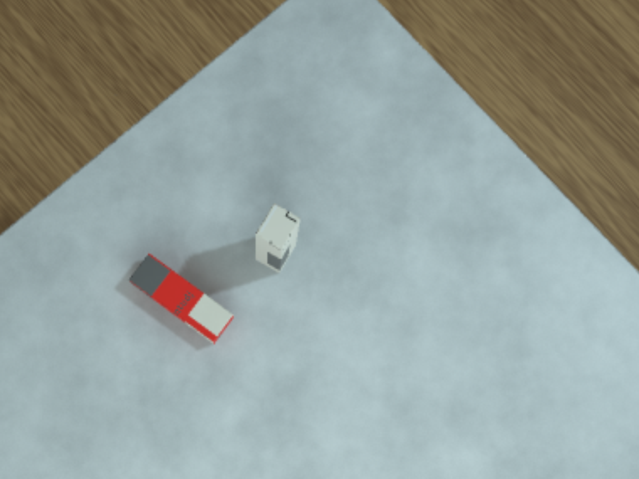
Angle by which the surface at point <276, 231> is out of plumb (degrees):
89
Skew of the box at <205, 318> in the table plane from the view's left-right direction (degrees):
36
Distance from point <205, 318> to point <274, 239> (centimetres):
11.4
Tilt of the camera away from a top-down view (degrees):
12
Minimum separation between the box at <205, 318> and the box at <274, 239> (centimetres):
5.1
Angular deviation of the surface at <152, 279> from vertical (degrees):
89
